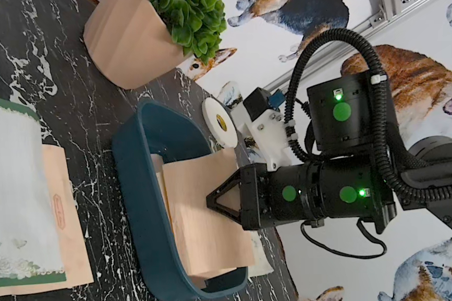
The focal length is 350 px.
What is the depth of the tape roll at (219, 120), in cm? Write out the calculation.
Actual size ≈ 11.7 cm
Opposite edges: (207, 97), (231, 147)
Size in pixels = √((231 - 207)² + (147 - 97)²) = 55 px
Distance = focal length · actual size / size in pixels = 350 · 11.7 / 55 = 74.5 cm
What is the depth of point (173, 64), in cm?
48.4
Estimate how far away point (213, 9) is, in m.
0.426
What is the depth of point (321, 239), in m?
0.814
